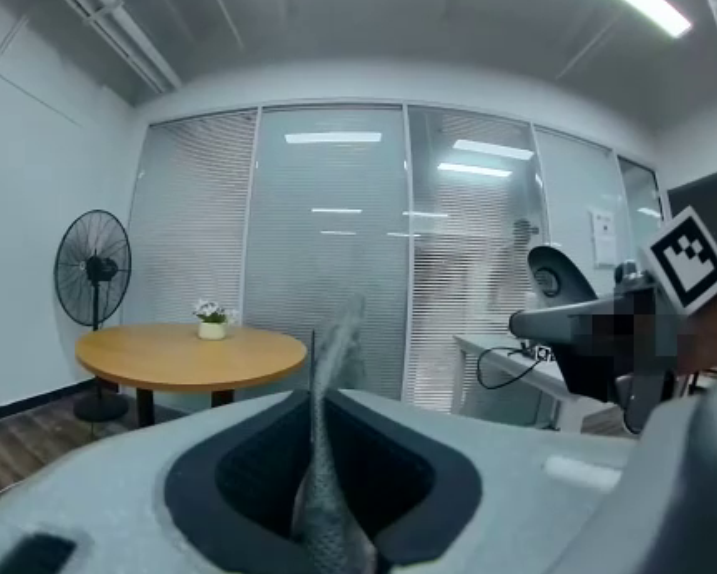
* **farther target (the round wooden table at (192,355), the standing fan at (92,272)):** The standing fan
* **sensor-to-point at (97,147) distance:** 113.7cm
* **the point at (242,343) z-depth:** 105.0cm
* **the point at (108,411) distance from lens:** 111.7cm
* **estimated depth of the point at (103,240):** 114.6cm
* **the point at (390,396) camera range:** 162.5cm
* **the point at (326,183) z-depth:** 160.8cm
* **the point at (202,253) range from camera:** 153.6cm
